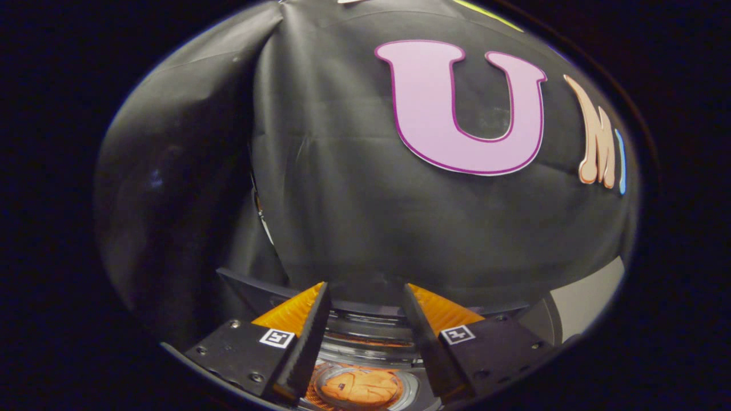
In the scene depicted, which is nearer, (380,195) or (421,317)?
(421,317)

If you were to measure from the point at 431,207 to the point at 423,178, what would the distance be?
53 mm

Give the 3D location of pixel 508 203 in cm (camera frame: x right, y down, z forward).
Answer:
(22.6, -1.8, 24.5)

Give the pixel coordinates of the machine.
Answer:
(251, 288)

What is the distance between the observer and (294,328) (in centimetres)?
7.2

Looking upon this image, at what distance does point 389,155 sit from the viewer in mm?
265

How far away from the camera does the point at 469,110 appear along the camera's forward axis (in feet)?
0.673

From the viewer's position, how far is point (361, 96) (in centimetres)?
23.3

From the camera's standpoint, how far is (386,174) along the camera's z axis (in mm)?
275

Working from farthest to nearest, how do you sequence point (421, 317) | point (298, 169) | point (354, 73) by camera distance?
point (298, 169), point (354, 73), point (421, 317)

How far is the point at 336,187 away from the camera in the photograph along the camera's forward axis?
301mm

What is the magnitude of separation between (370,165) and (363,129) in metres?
0.065

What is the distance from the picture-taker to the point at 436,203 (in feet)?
0.898

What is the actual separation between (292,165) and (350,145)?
0.113 m

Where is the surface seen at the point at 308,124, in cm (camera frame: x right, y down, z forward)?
(-10.2, -16.8, 26.6)

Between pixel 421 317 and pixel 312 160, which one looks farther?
pixel 312 160

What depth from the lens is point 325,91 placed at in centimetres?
23.9

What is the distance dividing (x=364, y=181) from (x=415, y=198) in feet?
0.275
